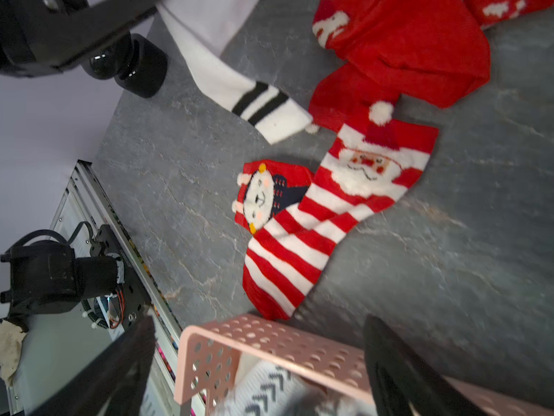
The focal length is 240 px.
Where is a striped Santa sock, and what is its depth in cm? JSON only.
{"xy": [374, 162], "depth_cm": 22.0}
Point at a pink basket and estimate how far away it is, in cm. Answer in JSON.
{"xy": [329, 363], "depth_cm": 17.7}
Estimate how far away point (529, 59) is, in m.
0.184
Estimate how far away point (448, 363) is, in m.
0.185
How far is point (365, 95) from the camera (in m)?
0.233
